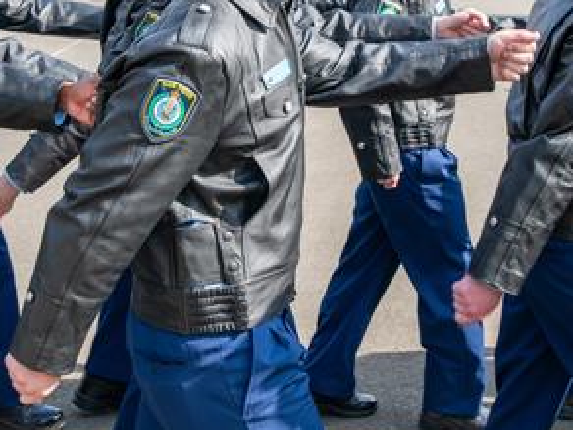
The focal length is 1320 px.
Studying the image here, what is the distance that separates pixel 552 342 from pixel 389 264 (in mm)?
1671

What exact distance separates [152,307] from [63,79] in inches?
30.0

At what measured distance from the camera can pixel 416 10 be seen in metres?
5.12

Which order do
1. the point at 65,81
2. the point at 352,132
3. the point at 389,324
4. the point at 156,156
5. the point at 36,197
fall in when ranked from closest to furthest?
the point at 156,156, the point at 65,81, the point at 352,132, the point at 389,324, the point at 36,197

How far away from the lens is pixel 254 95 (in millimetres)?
2761

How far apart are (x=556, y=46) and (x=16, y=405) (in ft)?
8.74

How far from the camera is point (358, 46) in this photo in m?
3.30

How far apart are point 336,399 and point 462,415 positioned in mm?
484

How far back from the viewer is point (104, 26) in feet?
15.6

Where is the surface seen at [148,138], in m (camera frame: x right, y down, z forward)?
(-0.27, -0.15, 2.60)

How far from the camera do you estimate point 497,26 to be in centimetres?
419

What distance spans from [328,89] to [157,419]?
0.90 meters

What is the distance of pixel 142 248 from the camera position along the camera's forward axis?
286 centimetres

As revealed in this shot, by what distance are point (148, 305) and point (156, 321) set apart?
0.04 metres

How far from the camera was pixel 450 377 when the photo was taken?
16.4 ft

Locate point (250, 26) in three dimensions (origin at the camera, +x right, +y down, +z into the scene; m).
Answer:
(-0.08, -0.40, 2.80)

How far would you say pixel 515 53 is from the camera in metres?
3.12

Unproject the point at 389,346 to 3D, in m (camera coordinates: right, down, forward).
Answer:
(0.45, 0.57, 5.88)

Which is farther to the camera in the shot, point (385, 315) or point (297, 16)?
point (385, 315)

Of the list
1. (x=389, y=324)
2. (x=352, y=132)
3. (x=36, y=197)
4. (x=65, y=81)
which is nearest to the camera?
(x=65, y=81)

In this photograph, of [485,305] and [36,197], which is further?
[36,197]

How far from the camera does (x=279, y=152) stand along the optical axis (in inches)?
112

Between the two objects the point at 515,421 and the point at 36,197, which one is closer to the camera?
the point at 515,421
